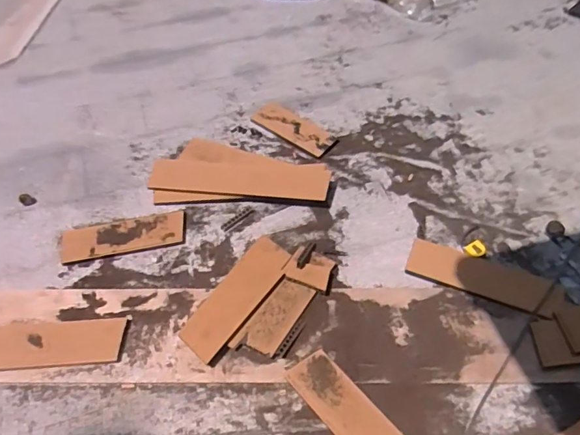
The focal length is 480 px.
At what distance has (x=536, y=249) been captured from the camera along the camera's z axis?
1.782 meters

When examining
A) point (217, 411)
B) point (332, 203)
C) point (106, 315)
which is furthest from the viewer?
point (332, 203)

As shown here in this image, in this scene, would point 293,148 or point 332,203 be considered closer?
point 332,203

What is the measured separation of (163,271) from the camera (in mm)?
1744

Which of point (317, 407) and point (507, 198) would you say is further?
point (507, 198)

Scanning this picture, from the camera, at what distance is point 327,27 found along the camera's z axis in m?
2.725

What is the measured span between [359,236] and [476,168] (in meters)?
0.625

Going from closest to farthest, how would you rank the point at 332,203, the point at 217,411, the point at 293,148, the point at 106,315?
1. the point at 217,411
2. the point at 106,315
3. the point at 332,203
4. the point at 293,148

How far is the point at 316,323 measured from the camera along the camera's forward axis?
1.596 m

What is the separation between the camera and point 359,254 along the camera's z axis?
1.788 metres

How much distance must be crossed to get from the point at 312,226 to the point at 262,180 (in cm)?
27.7

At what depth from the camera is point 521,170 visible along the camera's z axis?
2027 millimetres

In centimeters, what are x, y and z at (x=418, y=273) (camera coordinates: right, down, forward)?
(45.7, 19.8, 171.0)

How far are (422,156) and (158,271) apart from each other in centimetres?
120.0

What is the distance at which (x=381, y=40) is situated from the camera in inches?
104.09

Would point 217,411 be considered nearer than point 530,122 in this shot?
Yes

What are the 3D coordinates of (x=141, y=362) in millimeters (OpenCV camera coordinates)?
(-473, 462, 1522)

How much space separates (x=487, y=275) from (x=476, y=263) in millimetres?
57

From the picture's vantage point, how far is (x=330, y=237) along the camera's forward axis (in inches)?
72.01

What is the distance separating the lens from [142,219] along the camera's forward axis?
1862 mm

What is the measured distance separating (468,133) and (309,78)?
81.8 cm

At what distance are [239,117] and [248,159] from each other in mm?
294

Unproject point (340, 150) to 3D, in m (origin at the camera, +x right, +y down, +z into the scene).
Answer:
(0.221, -0.295, 2.113)
